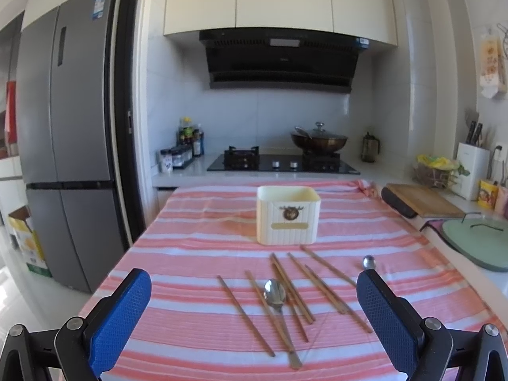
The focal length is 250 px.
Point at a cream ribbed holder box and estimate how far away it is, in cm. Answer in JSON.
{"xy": [286, 209], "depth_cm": 60.2}
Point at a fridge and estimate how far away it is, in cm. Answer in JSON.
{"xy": [62, 97], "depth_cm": 88.0}
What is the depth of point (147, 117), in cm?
98.1
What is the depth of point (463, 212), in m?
0.629
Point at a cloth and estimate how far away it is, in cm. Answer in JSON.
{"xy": [192, 368], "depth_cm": 29.2}
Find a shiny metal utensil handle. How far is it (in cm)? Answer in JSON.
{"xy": [295, 363], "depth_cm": 30.4}
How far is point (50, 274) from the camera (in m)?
1.353
